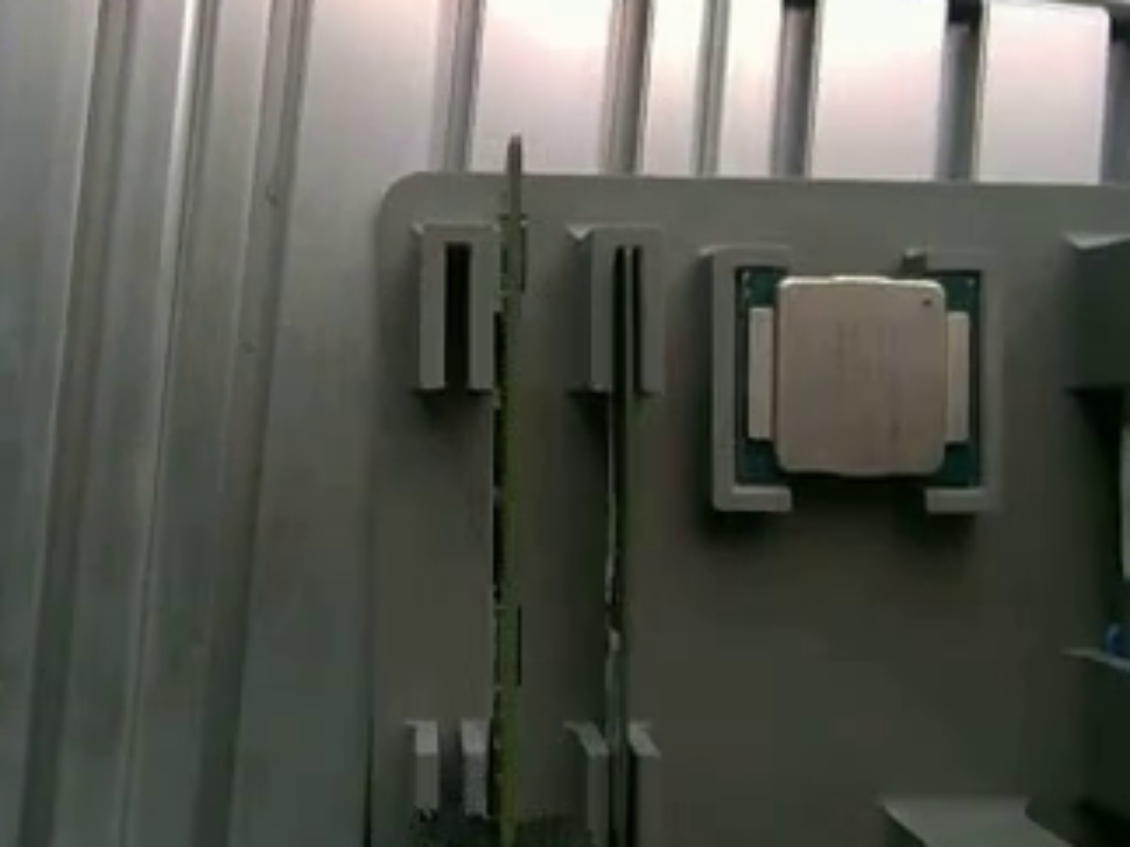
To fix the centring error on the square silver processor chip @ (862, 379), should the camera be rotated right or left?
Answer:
Right
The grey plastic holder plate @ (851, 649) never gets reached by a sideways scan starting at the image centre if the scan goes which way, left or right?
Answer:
Left
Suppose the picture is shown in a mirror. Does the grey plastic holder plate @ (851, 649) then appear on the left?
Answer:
Yes
